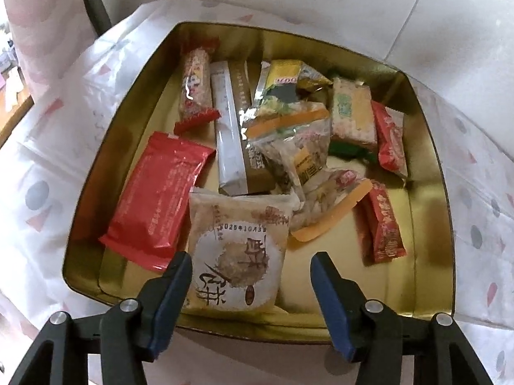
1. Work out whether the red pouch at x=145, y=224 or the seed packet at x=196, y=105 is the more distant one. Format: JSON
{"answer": "seed packet"}
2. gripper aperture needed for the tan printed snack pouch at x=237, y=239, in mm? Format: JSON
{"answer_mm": 61}
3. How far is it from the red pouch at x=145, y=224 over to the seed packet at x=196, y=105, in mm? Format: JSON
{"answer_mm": 109}
